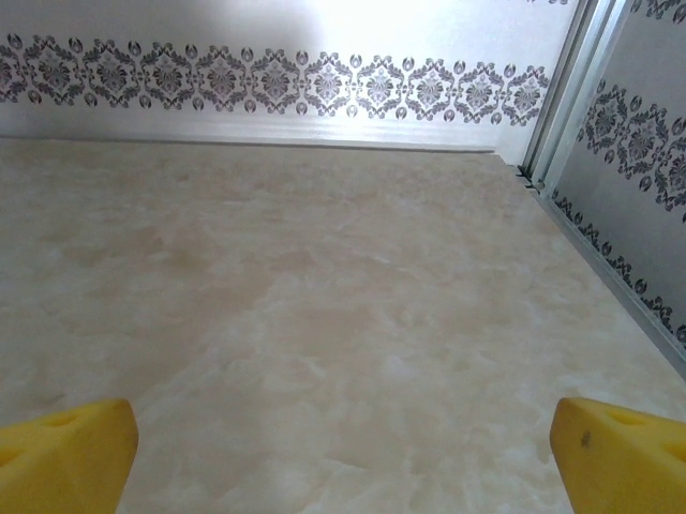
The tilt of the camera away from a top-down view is 52 degrees.
